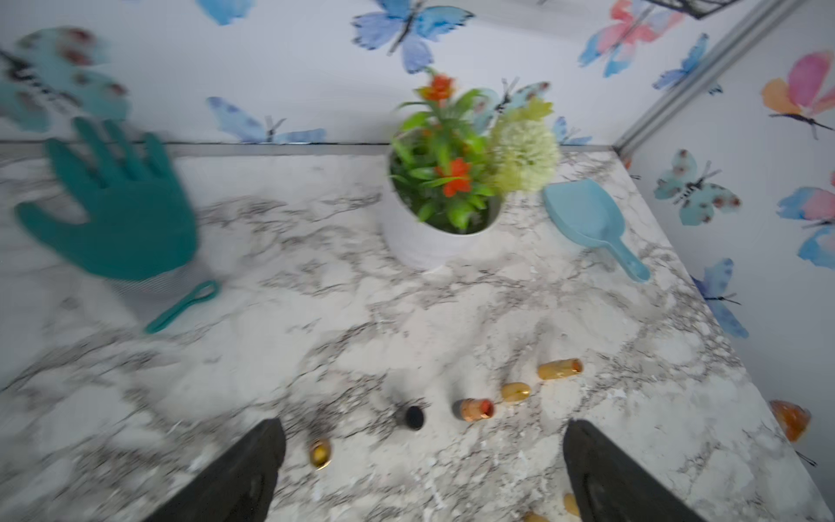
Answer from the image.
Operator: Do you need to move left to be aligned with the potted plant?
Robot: Nope.
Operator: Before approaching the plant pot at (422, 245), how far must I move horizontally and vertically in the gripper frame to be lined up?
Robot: Right: 1 mm, down: 28 mm.
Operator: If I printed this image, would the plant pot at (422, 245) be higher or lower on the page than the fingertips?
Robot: Higher.
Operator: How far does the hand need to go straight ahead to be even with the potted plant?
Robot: About 170 mm.
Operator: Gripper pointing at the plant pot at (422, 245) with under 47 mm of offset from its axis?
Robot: Yep.
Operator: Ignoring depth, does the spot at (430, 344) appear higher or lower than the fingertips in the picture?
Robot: Higher.
